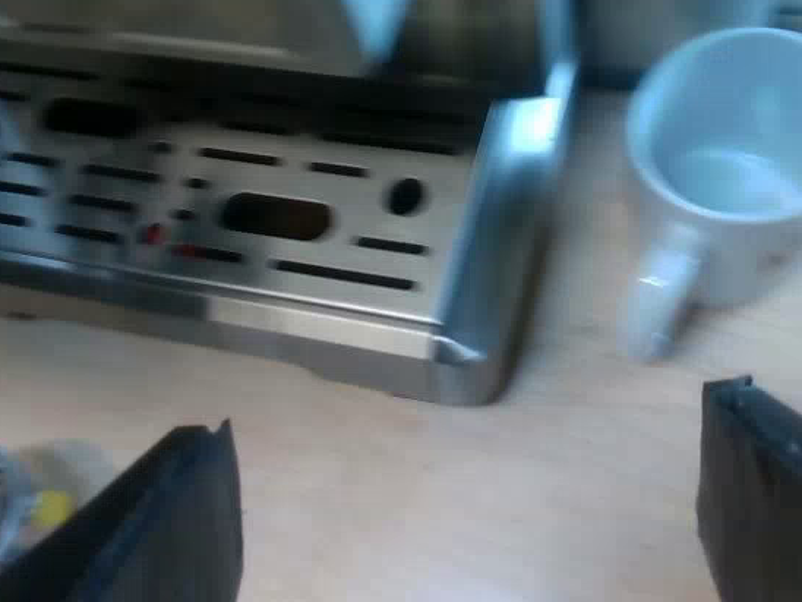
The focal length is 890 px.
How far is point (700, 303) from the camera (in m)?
0.395
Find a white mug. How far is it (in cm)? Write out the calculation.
Location: (752, 125)
Opposite edges: (748, 298), (754, 27)
Apparent size = sqrt((754 - 748)^2 + (298 - 27)^2) = 271 px
Actual size ≈ 11.2 cm
Depth = focal length * actual size / apparent size = 890 * 11.2 / 271 = 36.8 cm
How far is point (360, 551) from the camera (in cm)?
38.5
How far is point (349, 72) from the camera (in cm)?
20.0
